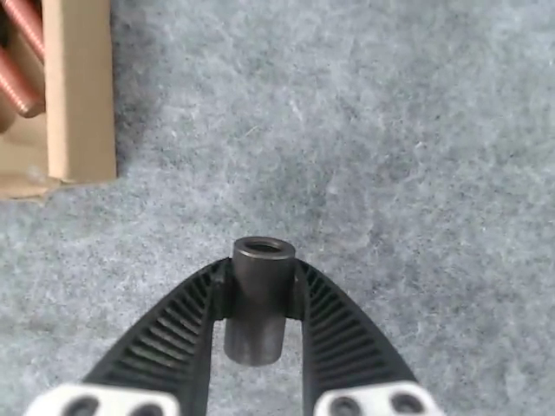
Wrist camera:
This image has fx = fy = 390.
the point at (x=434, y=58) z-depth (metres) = 0.146
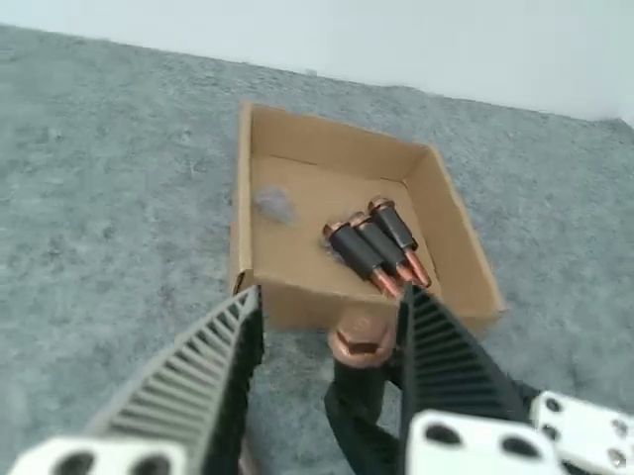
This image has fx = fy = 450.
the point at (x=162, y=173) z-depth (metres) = 0.299
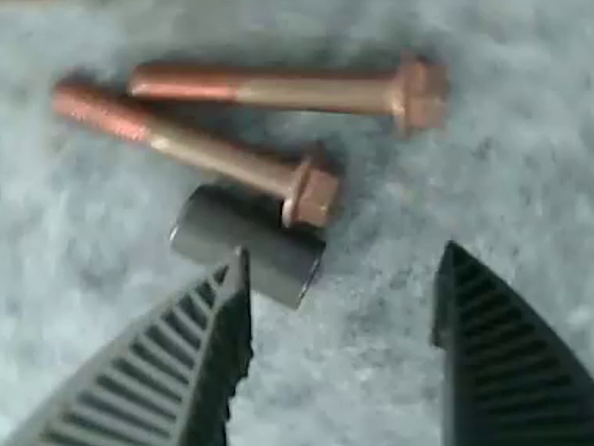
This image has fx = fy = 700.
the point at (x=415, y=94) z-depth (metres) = 0.150
